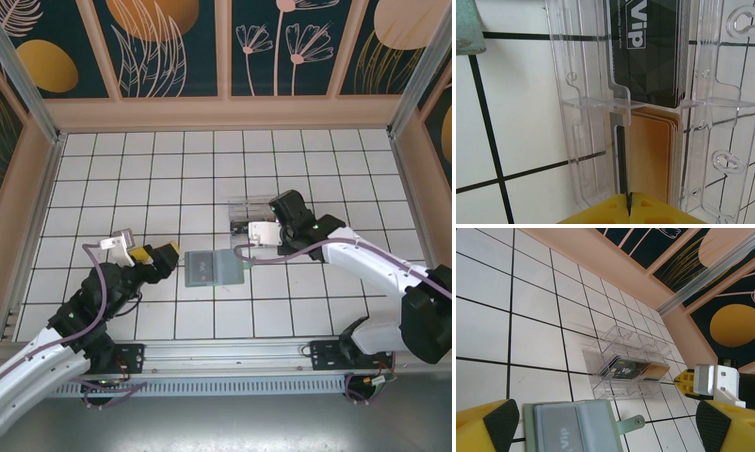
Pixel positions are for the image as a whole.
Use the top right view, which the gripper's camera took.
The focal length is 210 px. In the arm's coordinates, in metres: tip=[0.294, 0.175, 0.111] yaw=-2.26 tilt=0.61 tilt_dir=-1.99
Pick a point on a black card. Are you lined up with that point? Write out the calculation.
Black card: at (648, 47)
Where the gripper would land if lowered vertically: (560, 142)
Error right in the picture ≈ 0.041 m
Error up in the picture ≈ 0.069 m
Picture right, in the arm's axes = (cos(yaw), sin(yaw)) = (cos(-2.26), sin(-2.26)) = (-0.636, -0.772)
Picture up, in the arm's axes = (-sin(yaw), cos(yaw)) = (0.772, -0.636)
Move = error right × picture right + error up × picture up = 0.041 × (-0.636, -0.772) + 0.069 × (0.772, -0.636) = (0.027, -0.076) m
New position = tip + move = (0.294, 0.175) + (0.027, -0.076) = (0.321, 0.099) m
Length of the move = √(0.027² + (-0.076)²) = 0.081 m
Lined up (within 0.02 m)? 0.081 ≥ 0.02, so no
